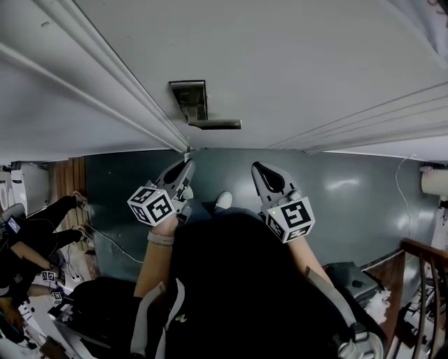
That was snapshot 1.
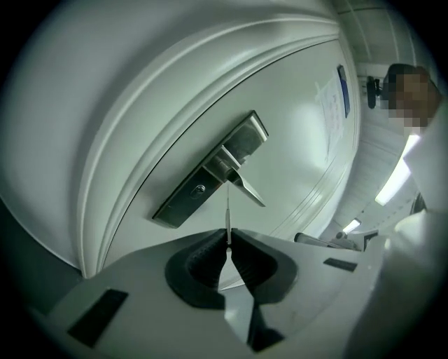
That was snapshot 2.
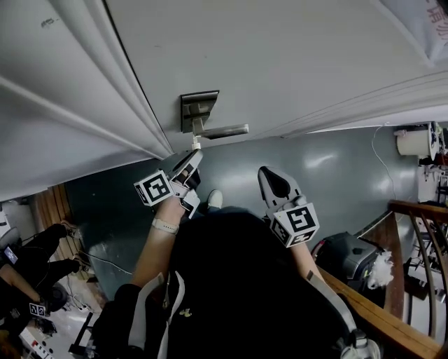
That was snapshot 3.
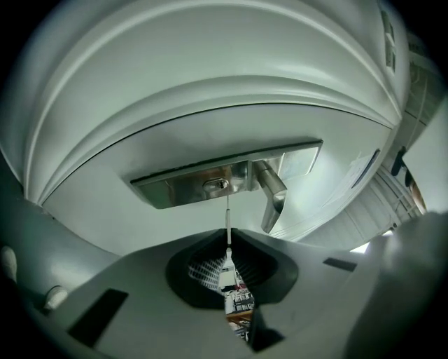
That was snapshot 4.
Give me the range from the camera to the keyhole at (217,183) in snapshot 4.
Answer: Approx. 151 mm.
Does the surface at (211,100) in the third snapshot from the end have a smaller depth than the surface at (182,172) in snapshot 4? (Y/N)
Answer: N.
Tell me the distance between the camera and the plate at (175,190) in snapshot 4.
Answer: Approx. 146 mm.
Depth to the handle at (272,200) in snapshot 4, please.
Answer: Approx. 124 mm.
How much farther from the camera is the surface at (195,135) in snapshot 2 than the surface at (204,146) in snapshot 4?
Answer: 57 mm.
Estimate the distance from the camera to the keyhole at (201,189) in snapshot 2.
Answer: Approx. 215 mm.
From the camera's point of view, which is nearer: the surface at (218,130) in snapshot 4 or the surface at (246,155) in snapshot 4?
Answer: The surface at (218,130) in snapshot 4.
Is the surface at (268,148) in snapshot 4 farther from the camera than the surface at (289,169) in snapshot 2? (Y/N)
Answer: N.
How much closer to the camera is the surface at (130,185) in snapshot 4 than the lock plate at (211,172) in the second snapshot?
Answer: 71 mm.
